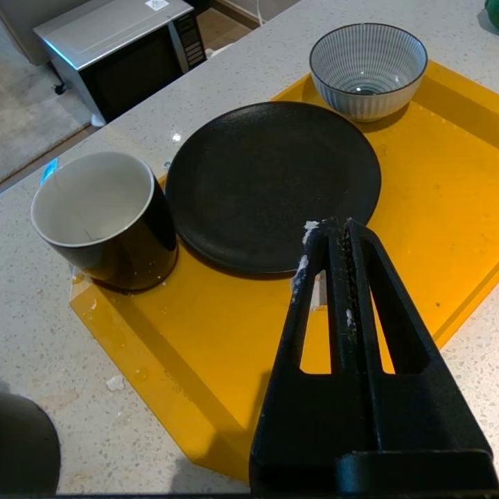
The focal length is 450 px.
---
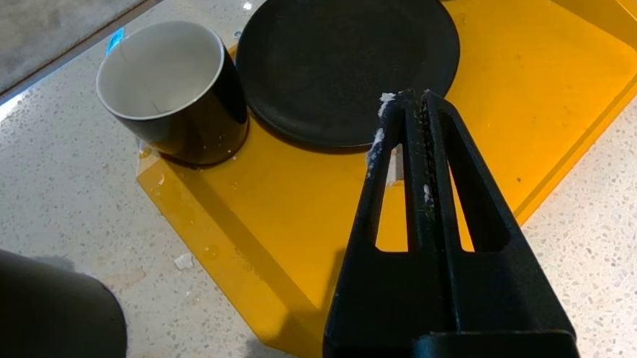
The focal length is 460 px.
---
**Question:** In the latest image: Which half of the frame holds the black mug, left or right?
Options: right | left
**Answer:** left

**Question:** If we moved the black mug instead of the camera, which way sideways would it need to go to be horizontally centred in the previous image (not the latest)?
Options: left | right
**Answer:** right

